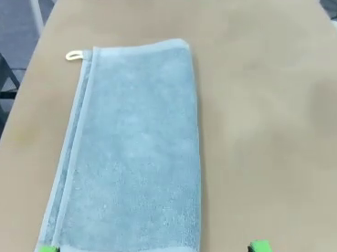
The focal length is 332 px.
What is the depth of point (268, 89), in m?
0.481
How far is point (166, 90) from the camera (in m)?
0.471
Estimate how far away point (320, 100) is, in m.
0.470
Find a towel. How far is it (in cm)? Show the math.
Pixel: (127, 155)
Endpoints: (62, 148), (199, 158)
Size in pixels = √((199 - 62)² + (158 - 148)²) = 137 px
Real size ≈ 17.5 cm
Distance from the camera = focal length × real size / size in pixels = 332 × 17.5 / 137 = 42.4 cm
